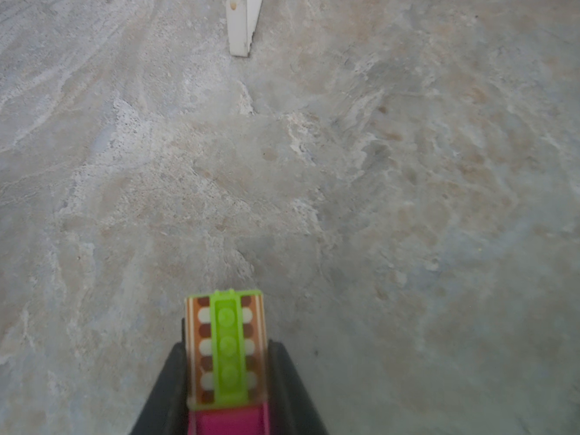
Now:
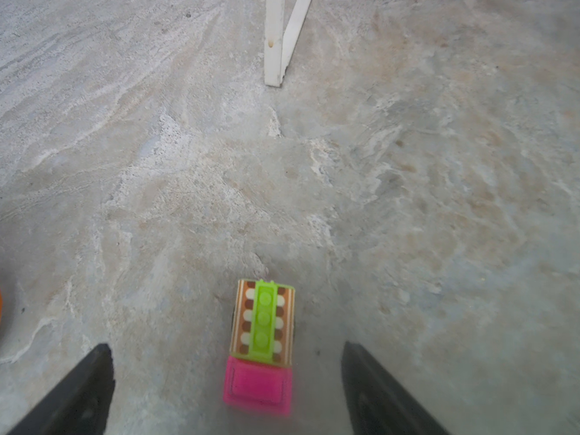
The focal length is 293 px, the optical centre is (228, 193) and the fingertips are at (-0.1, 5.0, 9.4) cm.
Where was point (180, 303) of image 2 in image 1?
[158, 318]
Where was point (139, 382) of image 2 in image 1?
[119, 415]
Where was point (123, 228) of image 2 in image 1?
[83, 238]
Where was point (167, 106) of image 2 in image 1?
[120, 89]
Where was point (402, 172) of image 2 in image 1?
[388, 142]
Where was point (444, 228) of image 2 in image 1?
[436, 198]
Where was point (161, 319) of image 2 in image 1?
[138, 339]
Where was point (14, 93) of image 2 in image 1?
out of view
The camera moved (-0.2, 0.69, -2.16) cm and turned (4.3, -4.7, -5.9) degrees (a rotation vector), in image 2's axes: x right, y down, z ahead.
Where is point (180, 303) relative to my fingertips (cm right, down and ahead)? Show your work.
Same point in image 1: (158, 318)
Lens distortion: small
Corrected for the turn = (158, 318) rotated by (-4.3, 4.7, 5.9) degrees = (167, 335)
Shift in y = 335 - 303 = 32 px
Pixels from centre = 335 - 193 = 142 px
Depth = (focal length * move down - pixels from centre * move ahead) / shift = (293 * 0.69 - 142 * (-2.16)) / 32 = (202.17 - (-306.72)) / 32 = 508.89 / 32 = 15.9 cm
Right of the camera ~ -2.6 cm
Down from the camera ~ 5.6 cm
From the fingertips = (right, down, depth) - fingertips = (-2.6, 5.6, 15.9) - (-0.1, 5.0, 9.4) = (-2.5, 0.6, 6.5) cm
Between the fingers? no
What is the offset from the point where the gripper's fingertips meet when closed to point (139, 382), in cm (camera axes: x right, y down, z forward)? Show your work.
Same point in image 1: (119, 415)
Lens distortion: small
Corrected for the turn = (119, 415) rotated by (-4.3, 4.7, 5.9) degrees = (116, 432)
Shift in y = 432 - 382 = 50 px
Pixels from centre = 432 - 193 = 239 px
Depth = (focal length * move down - pixels from centre * move ahead) / shift = (293 * 0.69 - 239 * (-2.16)) / 50 = (202.17 - (-516.24)) / 50 = 718.41 / 50 = 14.4 cm
Right of the camera ~ -4.3 cm
Down from the camera ~ 8.7 cm
From the fingertips = (right, down, depth) - fingertips = (-4.3, 8.7, 14.4) - (-0.1, 5.0, 9.4) = (-4.2, 3.7, 5.0) cm
Between the fingers? no
